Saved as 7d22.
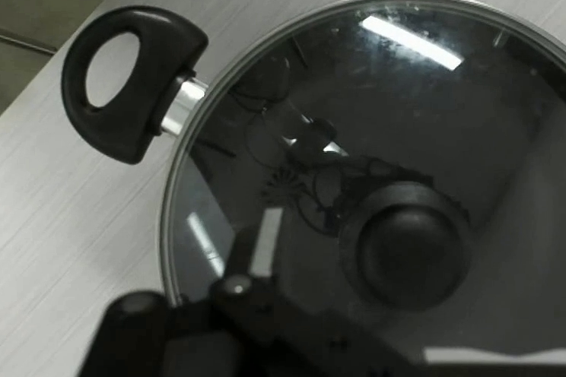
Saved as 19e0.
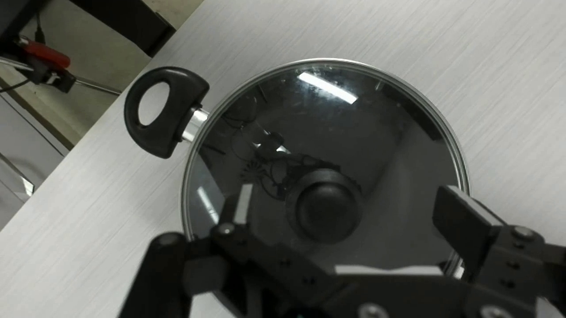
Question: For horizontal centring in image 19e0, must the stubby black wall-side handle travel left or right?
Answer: right

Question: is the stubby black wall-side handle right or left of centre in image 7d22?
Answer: left

